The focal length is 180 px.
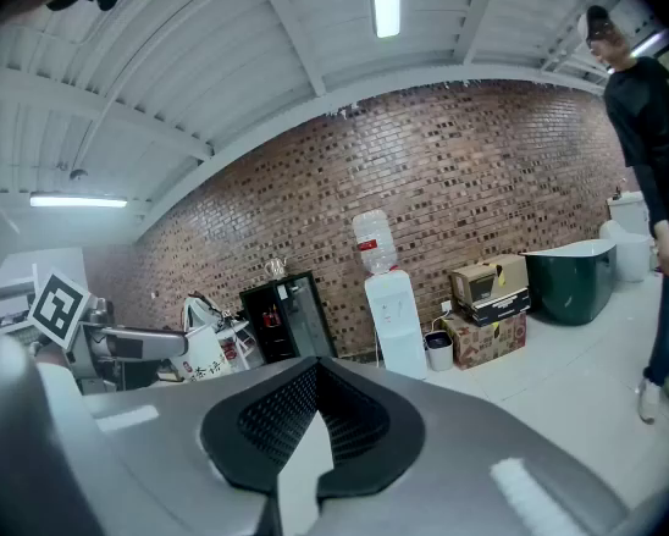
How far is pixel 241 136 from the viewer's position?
169.0 centimetres

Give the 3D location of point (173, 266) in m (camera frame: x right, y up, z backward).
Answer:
(-2.218, 0.036, -2.038)

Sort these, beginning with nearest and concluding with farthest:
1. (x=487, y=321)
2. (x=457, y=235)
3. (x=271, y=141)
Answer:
(x=487, y=321) → (x=457, y=235) → (x=271, y=141)

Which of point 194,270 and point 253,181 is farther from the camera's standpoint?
point 194,270

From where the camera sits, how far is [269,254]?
1733 millimetres

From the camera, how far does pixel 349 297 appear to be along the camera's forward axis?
163.9 cm

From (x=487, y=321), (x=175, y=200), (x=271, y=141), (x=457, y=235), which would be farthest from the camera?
(x=175, y=200)

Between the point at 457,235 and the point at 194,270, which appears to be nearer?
the point at 457,235

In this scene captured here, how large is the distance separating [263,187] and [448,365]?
2.26 meters

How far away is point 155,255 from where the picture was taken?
2.11 m

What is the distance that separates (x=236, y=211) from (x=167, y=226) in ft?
4.31

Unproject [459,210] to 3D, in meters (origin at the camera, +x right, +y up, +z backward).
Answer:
(1.058, 0.488, -1.378)

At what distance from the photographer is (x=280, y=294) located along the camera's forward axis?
134.6 centimetres

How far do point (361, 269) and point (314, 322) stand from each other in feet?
2.02

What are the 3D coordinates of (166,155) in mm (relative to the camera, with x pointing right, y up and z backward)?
(-1946, 1360, -1491)

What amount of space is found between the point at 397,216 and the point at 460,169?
2.368ft

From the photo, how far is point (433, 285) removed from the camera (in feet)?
4.90

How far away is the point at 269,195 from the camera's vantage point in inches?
65.56

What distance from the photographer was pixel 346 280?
5.337 ft

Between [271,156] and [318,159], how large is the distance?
48.6 centimetres

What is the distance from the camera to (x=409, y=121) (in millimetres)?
1350

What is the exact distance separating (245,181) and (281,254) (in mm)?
873

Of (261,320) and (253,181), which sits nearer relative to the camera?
(261,320)
